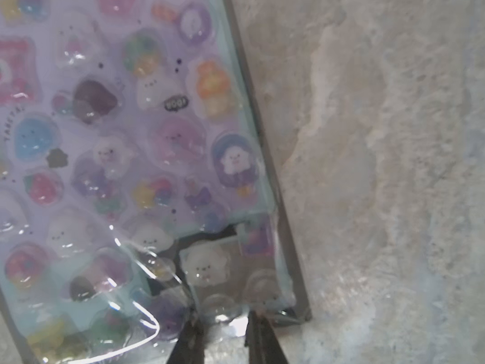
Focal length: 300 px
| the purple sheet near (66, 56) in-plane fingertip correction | Left 45 mm, up 73 mm. |
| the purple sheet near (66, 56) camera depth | 85 mm. |
